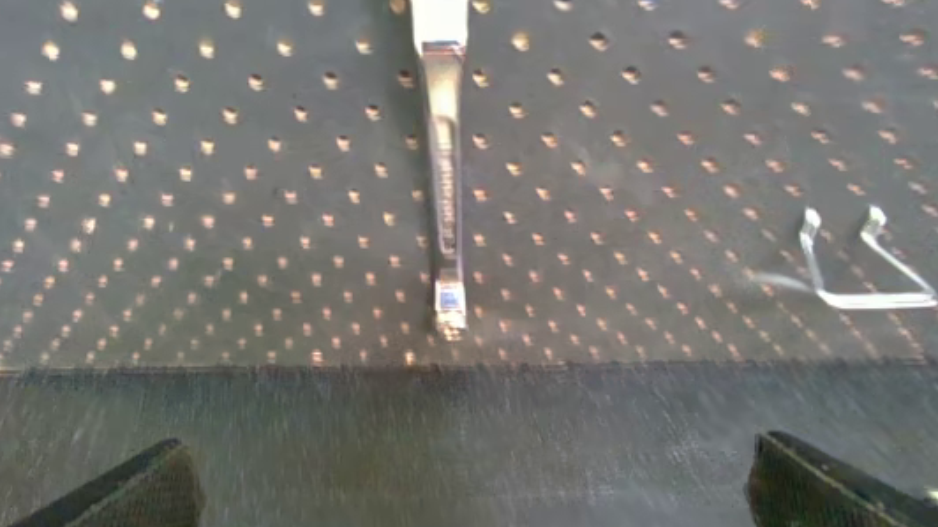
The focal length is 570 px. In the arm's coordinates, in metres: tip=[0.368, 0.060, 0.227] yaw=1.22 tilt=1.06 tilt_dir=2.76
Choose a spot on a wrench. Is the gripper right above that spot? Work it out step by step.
Wrench: pixel (443, 173)
Spot straight below the gripper: below the image
Error right in the image ≈ -0.012 m
Error up in the image ≈ 0.126 m
Image right, in the arm's axes = (cos(yaw), sin(yaw)) = (cos(1.22), sin(1.22)) = (0.344, 0.939)
Image up, in the arm's axes = (-sin(yaw), cos(yaw)) = (-0.939, 0.344)
Move = error right · image right + error up · image up = -0.012 · (0.344, 0.939) + 0.126 · (-0.939, 0.344) = (-0.122, 0.032) m
New position = tip + move = (0.368, 0.060) + (-0.122, 0.032) = (0.246, 0.092) m
Distance to move = √((-0.122)² + 0.032²) = 0.126 m
Lined up (within 0.02 m)? 0.126 ≥ 0.02, so no
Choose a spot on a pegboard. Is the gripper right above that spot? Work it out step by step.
Pegboard: pixel (173, 154)
Spot straight below the gripper: below the image
Error right in the image ≈ -0.117 m
Error up in the image ≈ 0.128 m
Image right, in the arm's axes = (cos(yaw), sin(yaw)) = (cos(1.22), sin(1.22)) = (0.344, 0.939)
Image up, in the arm's axes = (-sin(yaw), cos(yaw)) = (-0.939, 0.344)
Move = error right · image right + error up · image up = -0.117 · (0.344, 0.939) + 0.128 · (-0.939, 0.344) = (-0.160, -0.066) m
New position = tip + move = (0.368, 0.060) + (-0.160, -0.066) = (0.208, -0.006) m
Distance to move = √((-0.160)² + (-0.066)²) = 0.173 m
Lined up (within 0.02 m)? 0.173 ≥ 0.02, so no
